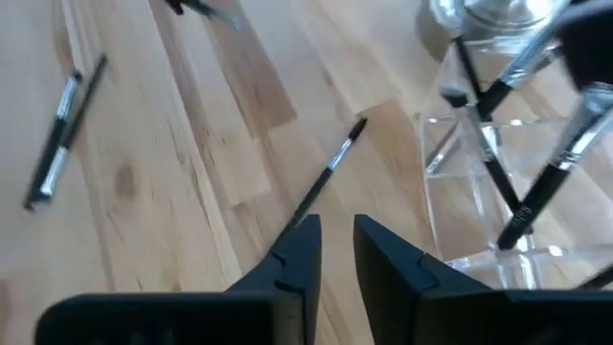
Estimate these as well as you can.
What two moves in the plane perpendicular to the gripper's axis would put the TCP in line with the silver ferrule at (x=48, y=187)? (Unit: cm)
left 22.7 centimetres; down 4.4 centimetres
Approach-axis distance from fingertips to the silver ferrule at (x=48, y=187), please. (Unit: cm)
around 13.5 centimetres
